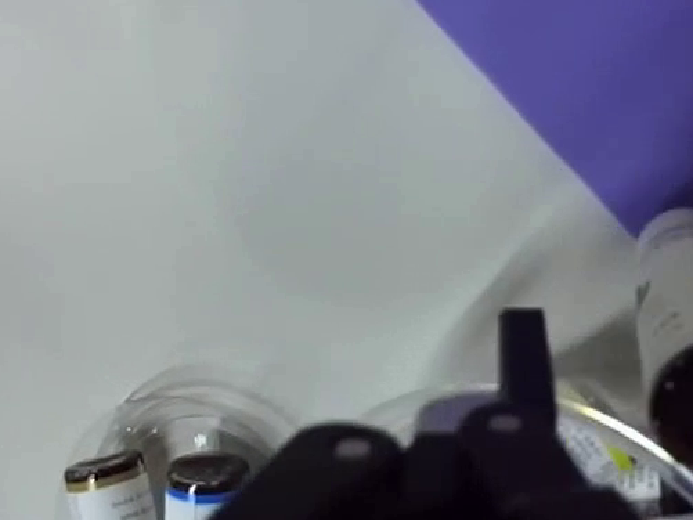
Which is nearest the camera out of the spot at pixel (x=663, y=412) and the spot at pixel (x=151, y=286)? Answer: spot at pixel (x=663, y=412)
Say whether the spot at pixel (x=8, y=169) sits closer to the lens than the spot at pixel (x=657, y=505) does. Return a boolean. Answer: False
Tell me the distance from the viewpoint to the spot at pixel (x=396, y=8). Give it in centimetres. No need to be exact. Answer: 27
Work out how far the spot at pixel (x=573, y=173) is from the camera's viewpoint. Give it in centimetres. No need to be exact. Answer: 25
